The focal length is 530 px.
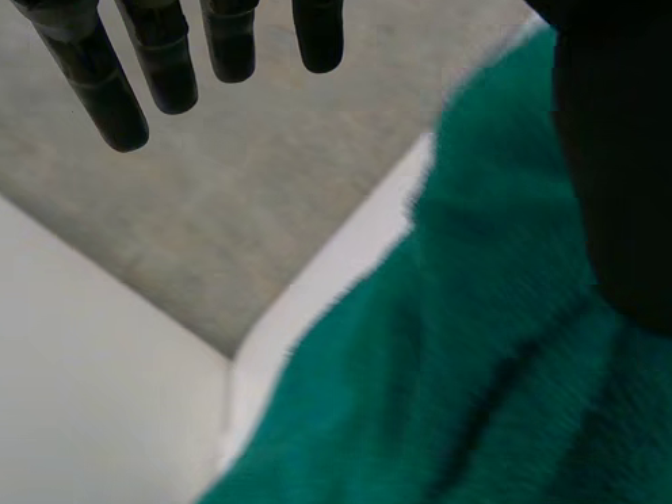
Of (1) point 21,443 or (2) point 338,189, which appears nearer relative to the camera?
(1) point 21,443

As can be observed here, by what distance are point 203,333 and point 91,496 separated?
0.884 ft

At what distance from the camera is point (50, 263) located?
0.46 m

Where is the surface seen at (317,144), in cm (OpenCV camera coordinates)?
(-1.8, -10.7, 53.2)

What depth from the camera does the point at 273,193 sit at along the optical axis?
1.763ft

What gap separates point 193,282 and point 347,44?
282 mm

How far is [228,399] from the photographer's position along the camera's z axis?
473 mm

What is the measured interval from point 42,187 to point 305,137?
0.25 meters

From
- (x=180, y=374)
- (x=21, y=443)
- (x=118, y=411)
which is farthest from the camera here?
(x=180, y=374)

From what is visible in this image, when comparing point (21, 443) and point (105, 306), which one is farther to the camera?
point (105, 306)

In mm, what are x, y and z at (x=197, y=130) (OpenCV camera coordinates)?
(-133, -116, 511)

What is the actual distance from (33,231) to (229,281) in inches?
7.36

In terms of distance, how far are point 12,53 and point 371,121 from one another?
33.0 centimetres

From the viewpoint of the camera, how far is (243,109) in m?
0.51

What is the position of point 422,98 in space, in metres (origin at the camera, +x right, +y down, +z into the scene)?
(0.086, -0.154, 0.537)

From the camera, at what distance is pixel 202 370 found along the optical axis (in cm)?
49.8

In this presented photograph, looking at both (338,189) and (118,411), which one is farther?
(338,189)

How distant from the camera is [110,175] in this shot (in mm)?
508

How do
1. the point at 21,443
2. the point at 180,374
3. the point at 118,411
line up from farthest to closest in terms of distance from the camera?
the point at 180,374 → the point at 118,411 → the point at 21,443

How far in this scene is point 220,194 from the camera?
529 mm

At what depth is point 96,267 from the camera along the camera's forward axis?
19.98 inches

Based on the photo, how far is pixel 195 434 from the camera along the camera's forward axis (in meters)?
0.41

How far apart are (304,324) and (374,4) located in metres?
0.31
